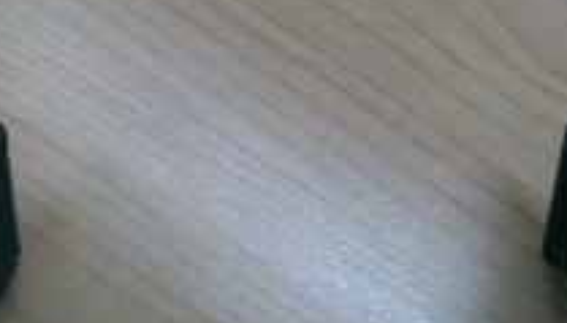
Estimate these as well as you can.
(1) Where along the depth axis is the point at 429,63, counting from the camera? Report lengths in mm.
Solution: 120
(2) Tell me the distance from the viewpoint to the point at 259,63. Report lengths in mm.
Solution: 117
(3) How far is the point at 107,253 from me, looking through this camera? Report lengths in mm.
Solution: 100
(4) What is the depth value of the point at 207,283? Report lengths in mm.
Solution: 100
